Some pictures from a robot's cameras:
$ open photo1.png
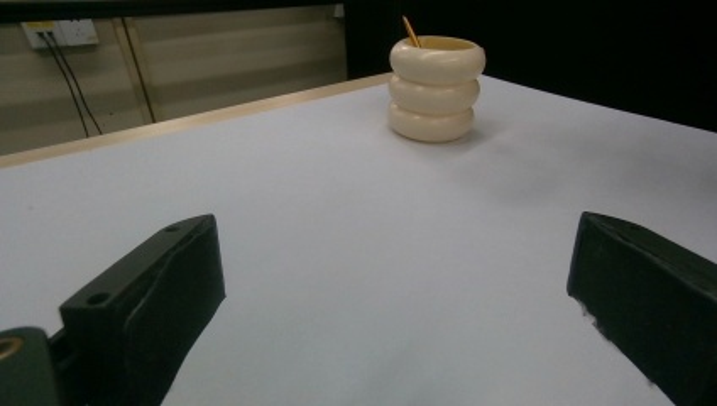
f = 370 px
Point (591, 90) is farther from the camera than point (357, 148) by 485 millimetres.
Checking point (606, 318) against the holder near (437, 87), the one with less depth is point (606, 318).
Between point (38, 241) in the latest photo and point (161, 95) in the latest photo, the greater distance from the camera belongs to point (161, 95) in the latest photo.
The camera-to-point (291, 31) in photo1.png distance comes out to 1624 millimetres.
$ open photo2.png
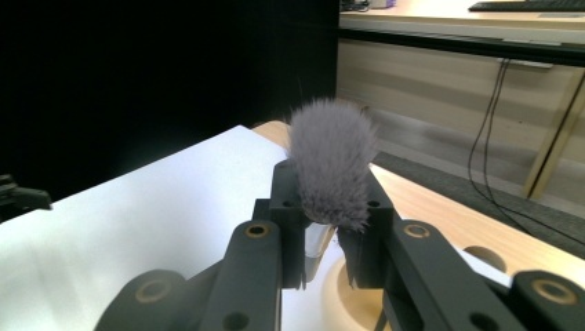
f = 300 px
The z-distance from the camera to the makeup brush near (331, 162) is 78 millimetres.
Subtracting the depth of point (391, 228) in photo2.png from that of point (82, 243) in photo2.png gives 368 millimetres.
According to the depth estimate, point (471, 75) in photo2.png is 1282 millimetres from the camera.
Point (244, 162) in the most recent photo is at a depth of 585 millimetres.
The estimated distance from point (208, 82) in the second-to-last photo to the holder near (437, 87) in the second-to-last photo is 1373 millimetres.
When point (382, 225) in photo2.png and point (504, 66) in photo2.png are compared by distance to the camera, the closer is point (382, 225) in photo2.png.
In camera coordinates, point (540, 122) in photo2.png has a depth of 1188 millimetres.
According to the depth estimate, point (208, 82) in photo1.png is 1501 millimetres from the camera.
